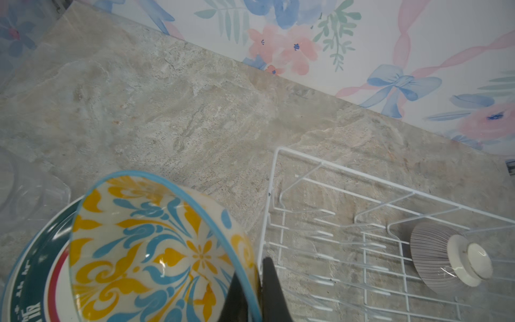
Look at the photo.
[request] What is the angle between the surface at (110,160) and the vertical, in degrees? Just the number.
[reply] 90
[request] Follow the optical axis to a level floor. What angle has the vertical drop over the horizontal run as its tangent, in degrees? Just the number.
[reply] 65
